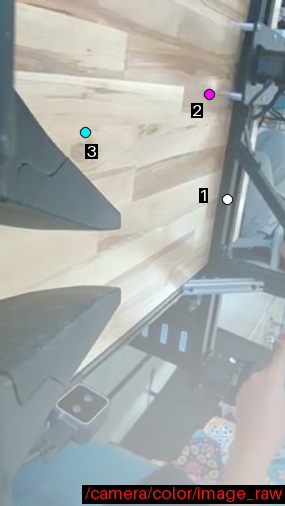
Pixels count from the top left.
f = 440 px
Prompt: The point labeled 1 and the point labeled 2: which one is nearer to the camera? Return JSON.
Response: {"result": "point labeled 2"}

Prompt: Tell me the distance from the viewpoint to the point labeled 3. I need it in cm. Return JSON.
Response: {"result_cm": 39.0}

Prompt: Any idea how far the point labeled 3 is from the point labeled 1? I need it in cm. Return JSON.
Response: {"result_cm": 43.2}

